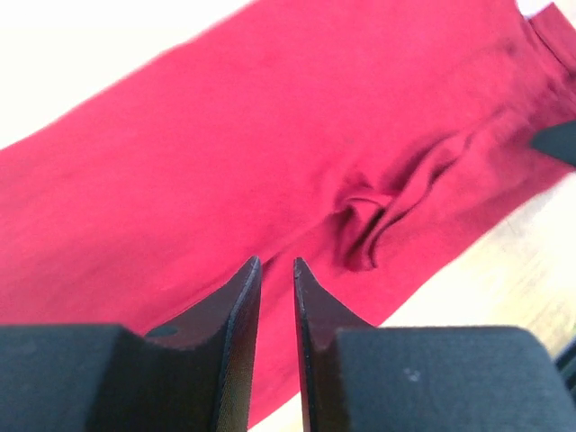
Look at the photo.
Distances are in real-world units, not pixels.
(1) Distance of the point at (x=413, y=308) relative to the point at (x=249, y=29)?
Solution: approximately 9.2 inches
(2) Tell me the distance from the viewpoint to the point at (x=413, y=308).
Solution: approximately 10.9 inches
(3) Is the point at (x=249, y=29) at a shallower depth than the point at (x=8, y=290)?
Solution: no
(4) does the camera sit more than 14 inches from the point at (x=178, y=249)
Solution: no
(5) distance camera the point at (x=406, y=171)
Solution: approximately 10.3 inches
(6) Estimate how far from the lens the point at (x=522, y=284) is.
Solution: approximately 12.2 inches
